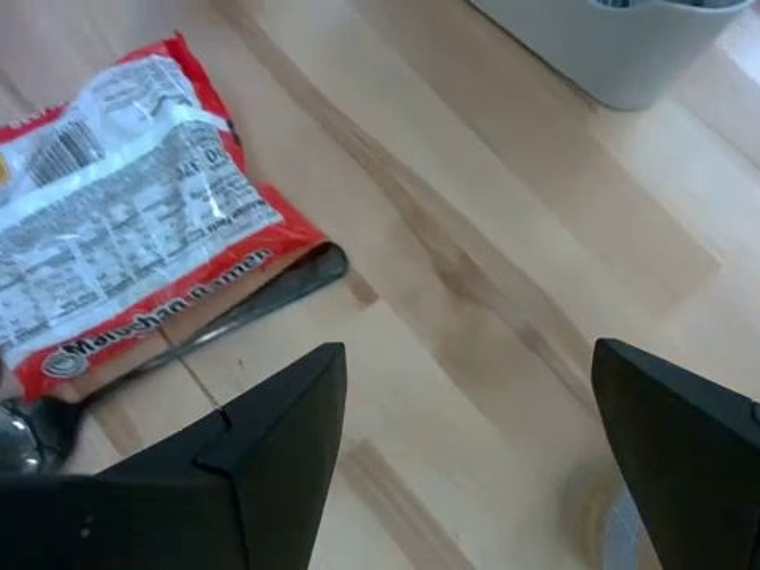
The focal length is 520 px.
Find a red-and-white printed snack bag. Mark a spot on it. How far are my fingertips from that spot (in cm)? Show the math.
Where the fingertips would meet: pixel (483, 370), depth ~ 10.9 cm
Red-and-white printed snack bag: pixel (103, 238), depth ~ 21.3 cm
Ahead = object depth - fingertip depth = 21.3 - 10.9 = 10.4 cm
Right of the fingertips ~ -14.8 cm
Down from the fingertips ~ -3.7 cm
Straight-line distance = sqrt(ahead**2 + right**2 + down**2) = sqrt(10.4**2 + (-14.8)**2 + (-3.7)**2) = 18.5 cm
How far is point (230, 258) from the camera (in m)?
0.22
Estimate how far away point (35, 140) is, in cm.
21.9
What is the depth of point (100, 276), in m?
0.21
